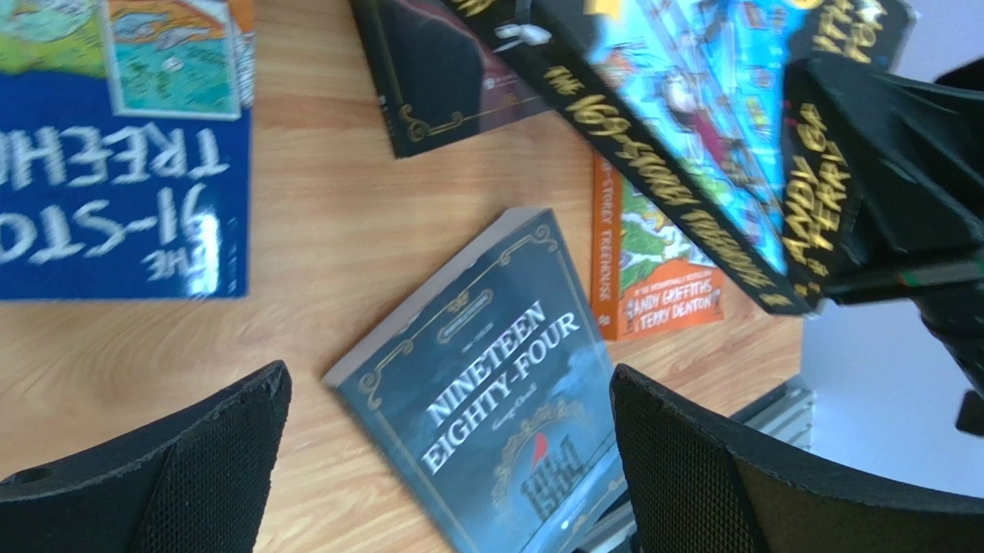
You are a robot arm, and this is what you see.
<question>Viewed from the camera, which direction does the blue book at pixel (68, 190) move if it trades places with the orange book at pixel (652, 266): left or right?</question>
<answer>right</answer>
<question>Would cropping away the right half of this picture keep the blue book at pixel (68, 190) in view?</question>
<answer>yes</answer>
<question>Would it be wrong to say the orange book at pixel (652, 266) is in the left half of the picture?</question>
<answer>yes</answer>
<question>For the blue book at pixel (68, 190) and the orange book at pixel (652, 266) to be equally far from the camera by moving only the orange book at pixel (652, 266), should the orange book at pixel (652, 266) go toward the camera or away from the camera?</question>
<answer>toward the camera</answer>
